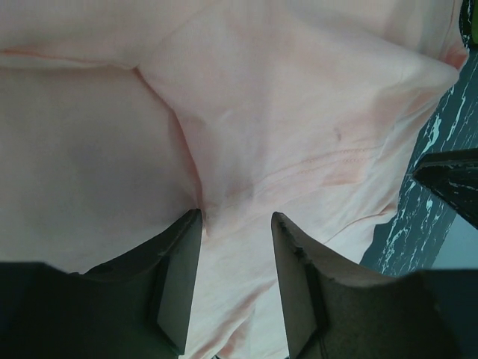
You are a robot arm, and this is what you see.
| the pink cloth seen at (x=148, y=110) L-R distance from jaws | left by 3 cm |
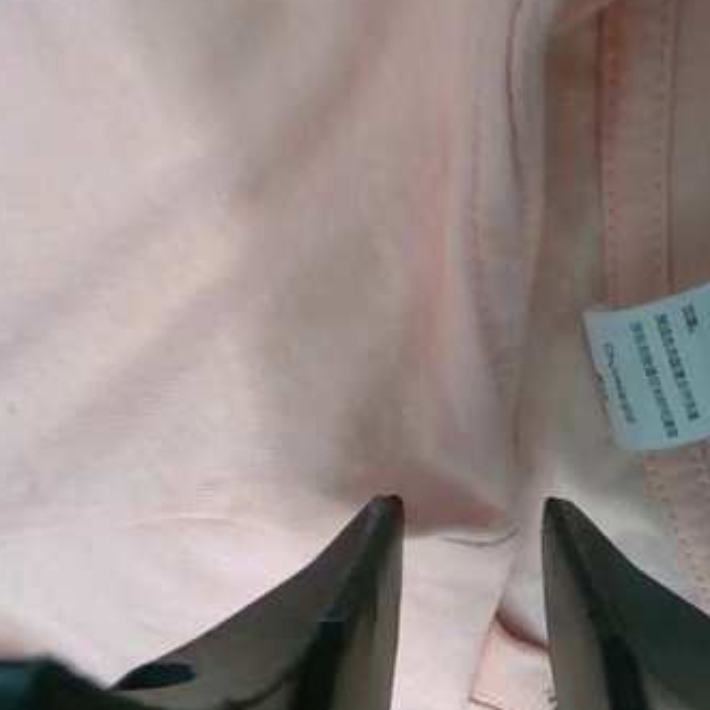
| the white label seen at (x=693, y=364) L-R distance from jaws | right by 4 cm |
